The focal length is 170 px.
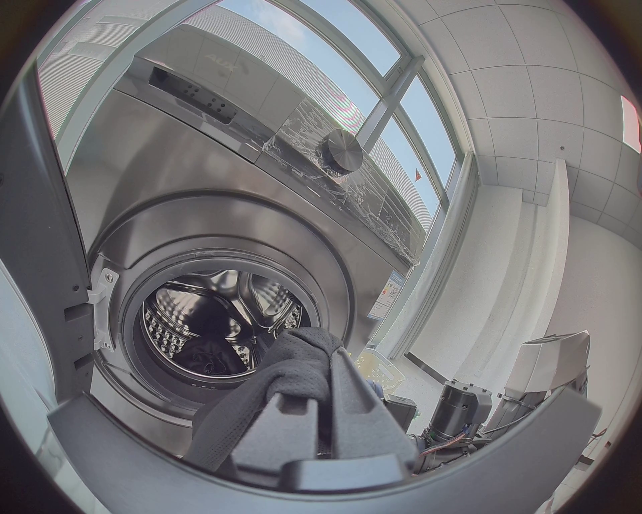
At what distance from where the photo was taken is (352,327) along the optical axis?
0.325m

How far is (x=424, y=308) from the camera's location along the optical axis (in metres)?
1.794

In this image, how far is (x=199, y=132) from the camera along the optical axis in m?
0.129

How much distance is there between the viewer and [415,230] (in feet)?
1.118

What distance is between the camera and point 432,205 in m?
1.829

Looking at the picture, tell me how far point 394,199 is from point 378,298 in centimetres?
19.4

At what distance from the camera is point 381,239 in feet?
0.945

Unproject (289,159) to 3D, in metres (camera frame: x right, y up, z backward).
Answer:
(-0.034, 0.110, -0.179)

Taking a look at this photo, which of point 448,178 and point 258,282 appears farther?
point 448,178

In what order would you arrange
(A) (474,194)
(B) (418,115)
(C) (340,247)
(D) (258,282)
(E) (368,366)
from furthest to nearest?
(A) (474,194) > (B) (418,115) > (E) (368,366) > (D) (258,282) > (C) (340,247)

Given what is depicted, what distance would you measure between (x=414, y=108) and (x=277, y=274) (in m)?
2.008

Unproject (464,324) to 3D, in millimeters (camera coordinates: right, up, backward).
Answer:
(1775, -832, -1664)

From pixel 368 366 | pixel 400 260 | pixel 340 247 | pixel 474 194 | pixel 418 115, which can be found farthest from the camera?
pixel 474 194

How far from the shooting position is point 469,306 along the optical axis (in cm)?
169.1

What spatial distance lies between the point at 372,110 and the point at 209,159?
1463 mm

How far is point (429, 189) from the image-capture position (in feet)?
5.581

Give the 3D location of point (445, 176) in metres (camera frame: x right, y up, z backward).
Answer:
(1.636, 1.053, -1.833)

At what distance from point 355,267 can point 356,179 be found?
13.7 cm

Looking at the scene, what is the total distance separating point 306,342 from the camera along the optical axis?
0.077m

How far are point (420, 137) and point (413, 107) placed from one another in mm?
298

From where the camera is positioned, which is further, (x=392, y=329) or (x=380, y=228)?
(x=392, y=329)

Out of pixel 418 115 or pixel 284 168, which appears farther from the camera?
pixel 418 115

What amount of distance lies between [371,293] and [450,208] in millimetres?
2119
